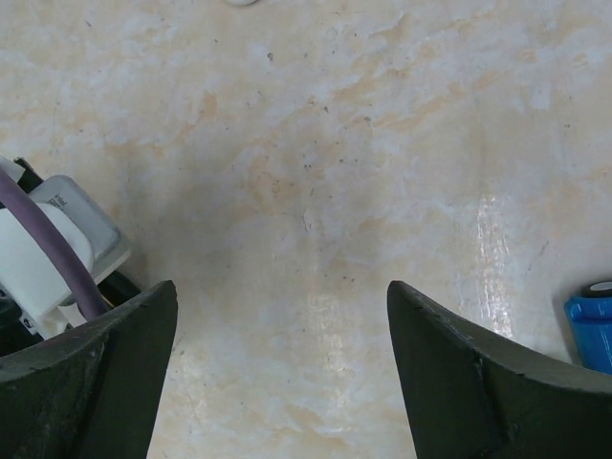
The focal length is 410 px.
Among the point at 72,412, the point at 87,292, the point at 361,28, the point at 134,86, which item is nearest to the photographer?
the point at 72,412

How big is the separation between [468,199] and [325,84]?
12.3 cm

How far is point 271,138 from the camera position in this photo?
0.970ft

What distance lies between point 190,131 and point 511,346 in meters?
0.274

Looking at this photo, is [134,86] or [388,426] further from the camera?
[134,86]

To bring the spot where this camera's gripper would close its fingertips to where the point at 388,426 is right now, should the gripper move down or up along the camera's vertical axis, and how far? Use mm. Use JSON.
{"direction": "down", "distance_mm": 115}

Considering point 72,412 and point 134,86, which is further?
point 134,86

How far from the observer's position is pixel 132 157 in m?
0.319

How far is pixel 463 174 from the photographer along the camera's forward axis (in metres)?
0.270

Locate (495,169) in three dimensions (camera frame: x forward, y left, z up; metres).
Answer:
(0.266, -0.121, 0.038)

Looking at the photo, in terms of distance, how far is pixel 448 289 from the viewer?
27.4cm

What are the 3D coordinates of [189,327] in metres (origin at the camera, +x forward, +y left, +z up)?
(0.314, 0.089, -0.075)

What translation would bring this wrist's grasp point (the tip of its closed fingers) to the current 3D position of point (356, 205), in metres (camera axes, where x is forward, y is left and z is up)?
(0.136, -0.043, 0.038)

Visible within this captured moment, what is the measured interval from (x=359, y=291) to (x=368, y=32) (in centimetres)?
17.6

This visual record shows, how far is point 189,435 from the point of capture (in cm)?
31.7

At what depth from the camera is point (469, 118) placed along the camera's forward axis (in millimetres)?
269

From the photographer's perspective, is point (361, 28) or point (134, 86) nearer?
point (361, 28)

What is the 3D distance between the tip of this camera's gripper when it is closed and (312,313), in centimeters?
15.0

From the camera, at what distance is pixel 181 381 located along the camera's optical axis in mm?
317

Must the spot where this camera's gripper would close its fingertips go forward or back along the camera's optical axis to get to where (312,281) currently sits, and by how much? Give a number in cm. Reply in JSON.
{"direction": "forward", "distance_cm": 14.4}

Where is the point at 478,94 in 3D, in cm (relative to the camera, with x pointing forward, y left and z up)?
(26.7, -11.0, 8.6)

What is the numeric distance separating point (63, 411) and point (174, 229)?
25.1 centimetres

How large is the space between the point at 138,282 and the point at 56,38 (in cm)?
21.1

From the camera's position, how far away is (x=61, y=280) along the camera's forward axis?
0.524 feet

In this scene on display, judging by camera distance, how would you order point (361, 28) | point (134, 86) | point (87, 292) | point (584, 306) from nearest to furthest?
point (87, 292)
point (584, 306)
point (361, 28)
point (134, 86)

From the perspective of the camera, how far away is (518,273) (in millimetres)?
265

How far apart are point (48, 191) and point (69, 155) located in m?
0.200
